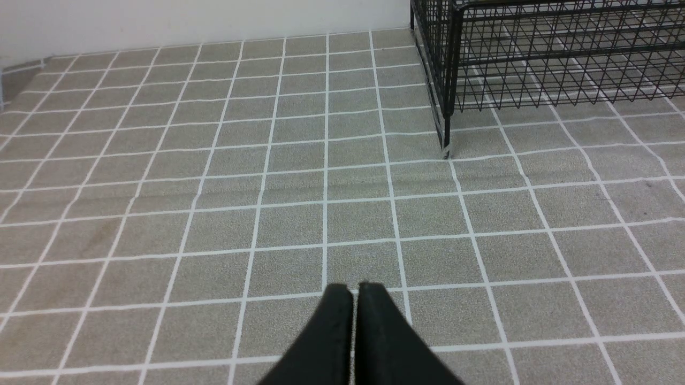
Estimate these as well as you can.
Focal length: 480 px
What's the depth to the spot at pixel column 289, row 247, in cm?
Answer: 36.0
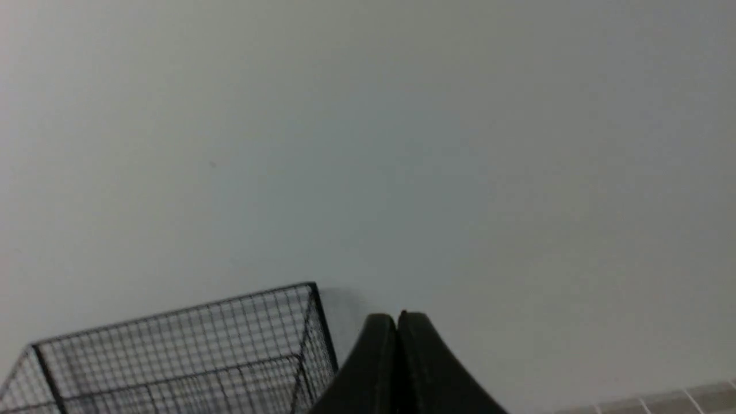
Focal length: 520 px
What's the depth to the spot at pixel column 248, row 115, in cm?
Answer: 51.7
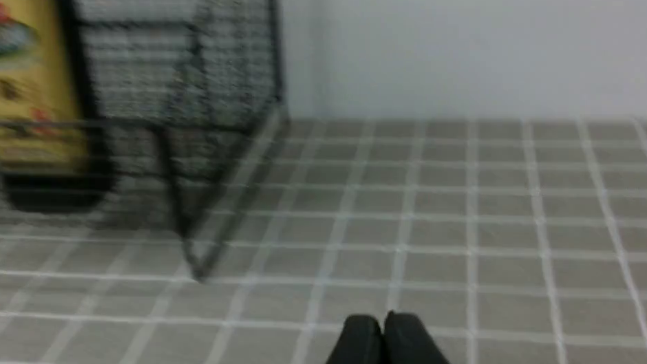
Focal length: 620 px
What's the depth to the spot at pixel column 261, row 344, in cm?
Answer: 35.9
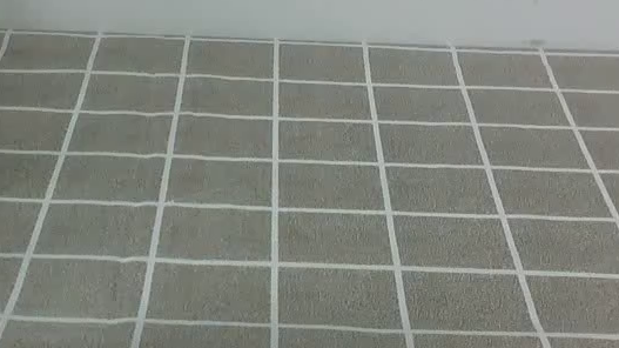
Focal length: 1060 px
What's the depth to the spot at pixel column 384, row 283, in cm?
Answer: 40.6
